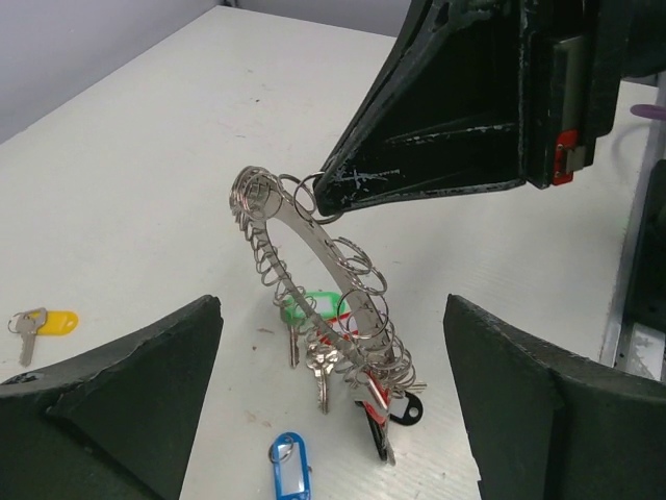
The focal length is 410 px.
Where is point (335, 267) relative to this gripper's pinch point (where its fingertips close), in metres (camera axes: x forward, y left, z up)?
(0.035, -0.001, 0.012)

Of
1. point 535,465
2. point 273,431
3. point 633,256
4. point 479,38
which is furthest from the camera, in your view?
point 633,256

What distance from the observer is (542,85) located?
128 mm

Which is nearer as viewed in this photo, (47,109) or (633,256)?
(633,256)

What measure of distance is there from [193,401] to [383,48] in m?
0.590

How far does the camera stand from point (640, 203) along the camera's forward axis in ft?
1.253

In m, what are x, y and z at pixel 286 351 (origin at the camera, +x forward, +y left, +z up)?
(0.319, 0.037, -0.076)

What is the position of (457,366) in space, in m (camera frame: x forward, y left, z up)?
(0.134, -0.041, -0.037)

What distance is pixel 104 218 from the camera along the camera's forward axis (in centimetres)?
42.3

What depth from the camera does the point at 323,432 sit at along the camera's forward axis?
28.1 cm

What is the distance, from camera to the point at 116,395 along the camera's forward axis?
0.257ft

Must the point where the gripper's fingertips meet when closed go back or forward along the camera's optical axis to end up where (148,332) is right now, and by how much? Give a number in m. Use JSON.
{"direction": "back", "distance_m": 0.046}

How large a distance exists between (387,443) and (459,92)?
225mm

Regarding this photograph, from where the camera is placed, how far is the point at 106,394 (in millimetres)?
75

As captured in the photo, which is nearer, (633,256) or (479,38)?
(479,38)

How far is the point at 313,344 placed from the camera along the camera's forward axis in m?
0.320

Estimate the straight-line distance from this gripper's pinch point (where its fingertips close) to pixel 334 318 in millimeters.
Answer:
186

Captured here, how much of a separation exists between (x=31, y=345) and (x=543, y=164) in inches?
15.55

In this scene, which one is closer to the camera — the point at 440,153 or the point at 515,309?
the point at 440,153

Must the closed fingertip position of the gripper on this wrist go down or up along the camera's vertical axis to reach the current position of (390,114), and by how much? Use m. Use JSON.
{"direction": "up", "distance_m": 0.068}

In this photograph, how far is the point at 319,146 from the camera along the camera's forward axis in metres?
0.466

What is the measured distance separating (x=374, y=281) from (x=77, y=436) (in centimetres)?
29.6

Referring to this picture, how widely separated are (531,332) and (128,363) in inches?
11.97

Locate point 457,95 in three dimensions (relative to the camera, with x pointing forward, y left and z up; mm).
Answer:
(145, -44, 57)

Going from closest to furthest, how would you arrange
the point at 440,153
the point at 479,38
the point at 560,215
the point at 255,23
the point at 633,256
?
the point at 479,38, the point at 440,153, the point at 633,256, the point at 560,215, the point at 255,23

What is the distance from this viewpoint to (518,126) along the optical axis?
141 mm

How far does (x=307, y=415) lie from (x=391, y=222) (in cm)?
19.1
